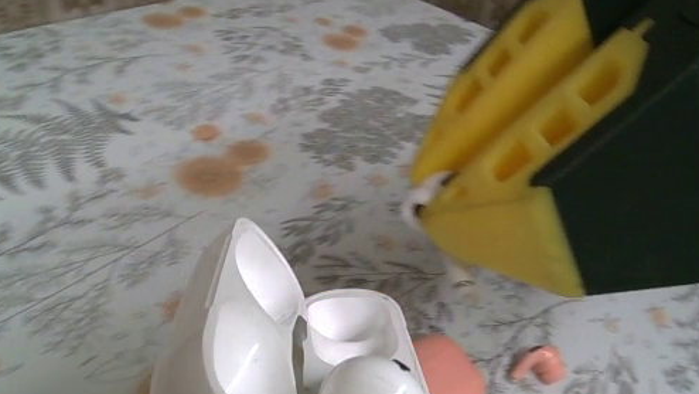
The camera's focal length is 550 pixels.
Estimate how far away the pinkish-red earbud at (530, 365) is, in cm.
30.2
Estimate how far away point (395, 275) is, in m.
0.340
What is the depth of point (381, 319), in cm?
11.0
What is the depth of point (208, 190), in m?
0.369
